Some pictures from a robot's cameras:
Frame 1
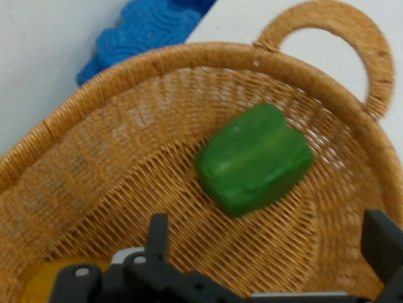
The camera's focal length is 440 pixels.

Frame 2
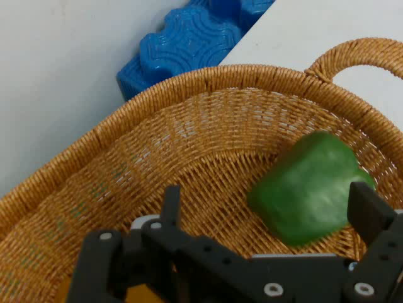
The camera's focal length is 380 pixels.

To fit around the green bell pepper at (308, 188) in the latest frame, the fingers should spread 81 mm.
